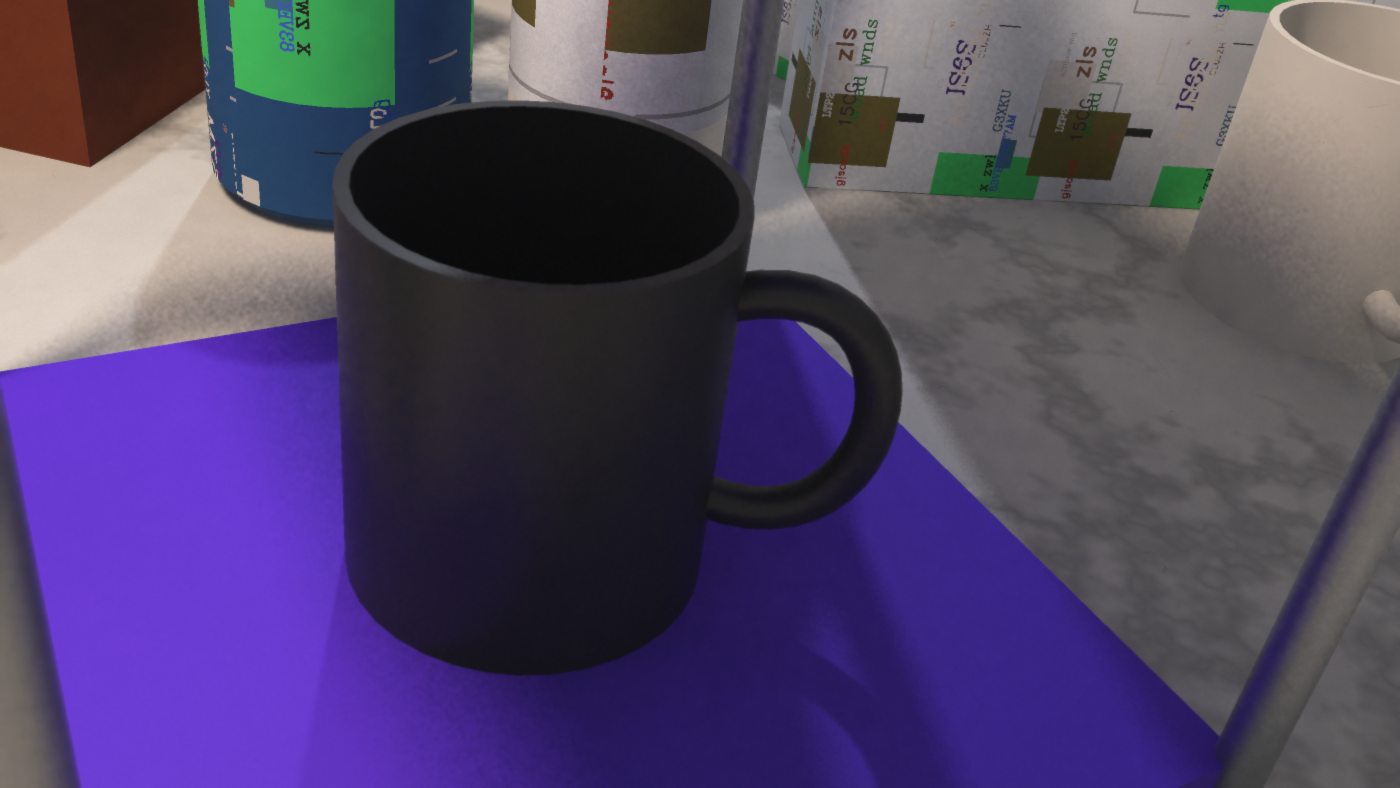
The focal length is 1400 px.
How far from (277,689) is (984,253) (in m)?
0.304

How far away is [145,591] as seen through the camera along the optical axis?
11.79 inches

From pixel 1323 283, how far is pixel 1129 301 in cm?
6.1

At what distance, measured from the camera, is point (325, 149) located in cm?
43.4

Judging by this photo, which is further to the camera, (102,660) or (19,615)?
(102,660)

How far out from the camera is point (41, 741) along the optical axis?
134mm

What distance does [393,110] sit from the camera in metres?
0.434

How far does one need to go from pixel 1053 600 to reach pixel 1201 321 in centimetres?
18.1

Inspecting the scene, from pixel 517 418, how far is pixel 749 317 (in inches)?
2.12

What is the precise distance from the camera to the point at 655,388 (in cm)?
26.1

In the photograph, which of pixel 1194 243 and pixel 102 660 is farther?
pixel 1194 243

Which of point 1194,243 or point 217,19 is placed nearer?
point 217,19

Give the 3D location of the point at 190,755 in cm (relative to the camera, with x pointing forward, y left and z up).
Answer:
(26.6, 9.7, -6.9)

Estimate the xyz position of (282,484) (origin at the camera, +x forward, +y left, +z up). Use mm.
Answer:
(334, 99, -22)

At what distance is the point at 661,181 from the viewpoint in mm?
306

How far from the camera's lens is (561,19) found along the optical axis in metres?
0.430

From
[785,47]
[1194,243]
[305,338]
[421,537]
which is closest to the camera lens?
[421,537]

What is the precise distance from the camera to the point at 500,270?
1.065 feet

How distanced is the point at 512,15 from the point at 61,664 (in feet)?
0.839

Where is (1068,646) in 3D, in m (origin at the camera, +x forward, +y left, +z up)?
(0.319, -0.084, -0.058)

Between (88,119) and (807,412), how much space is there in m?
0.263

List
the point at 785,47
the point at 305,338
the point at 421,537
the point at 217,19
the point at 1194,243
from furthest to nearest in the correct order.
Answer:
the point at 785,47 → the point at 1194,243 → the point at 217,19 → the point at 305,338 → the point at 421,537

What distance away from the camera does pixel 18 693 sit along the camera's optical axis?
5.06 inches
